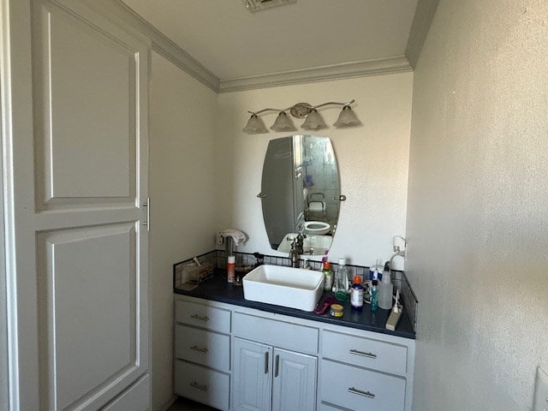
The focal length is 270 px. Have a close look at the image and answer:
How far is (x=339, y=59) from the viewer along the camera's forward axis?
1727 millimetres

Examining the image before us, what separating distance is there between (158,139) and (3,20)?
93 centimetres

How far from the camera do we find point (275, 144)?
2031mm

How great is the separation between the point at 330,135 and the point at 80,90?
57.5 inches

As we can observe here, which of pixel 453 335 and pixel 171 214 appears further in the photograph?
pixel 171 214

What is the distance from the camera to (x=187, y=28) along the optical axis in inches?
57.2

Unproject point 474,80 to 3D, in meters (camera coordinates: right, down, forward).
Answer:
(0.51, -0.31, 0.67)

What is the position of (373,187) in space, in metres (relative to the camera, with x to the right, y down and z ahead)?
(0.67, -0.12, 1.81)

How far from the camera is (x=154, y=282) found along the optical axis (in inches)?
62.6

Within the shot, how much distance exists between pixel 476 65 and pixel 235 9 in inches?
43.3

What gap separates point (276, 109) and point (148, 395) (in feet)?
6.06

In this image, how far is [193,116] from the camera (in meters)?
1.89

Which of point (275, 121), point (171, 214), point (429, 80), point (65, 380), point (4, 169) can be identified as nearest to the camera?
point (4, 169)

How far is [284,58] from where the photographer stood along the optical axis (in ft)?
5.69

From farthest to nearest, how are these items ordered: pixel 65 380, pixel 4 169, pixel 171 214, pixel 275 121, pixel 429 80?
1. pixel 275 121
2. pixel 171 214
3. pixel 429 80
4. pixel 65 380
5. pixel 4 169

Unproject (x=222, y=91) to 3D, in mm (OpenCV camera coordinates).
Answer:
(-415, -917, 2148)

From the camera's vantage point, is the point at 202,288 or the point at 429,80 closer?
the point at 429,80

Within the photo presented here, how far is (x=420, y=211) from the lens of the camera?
4.24ft

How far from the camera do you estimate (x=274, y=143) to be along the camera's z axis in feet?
6.67

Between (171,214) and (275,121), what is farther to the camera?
(275,121)

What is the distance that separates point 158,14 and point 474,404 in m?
1.89

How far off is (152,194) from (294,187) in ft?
3.17

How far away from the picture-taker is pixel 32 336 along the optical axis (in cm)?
73
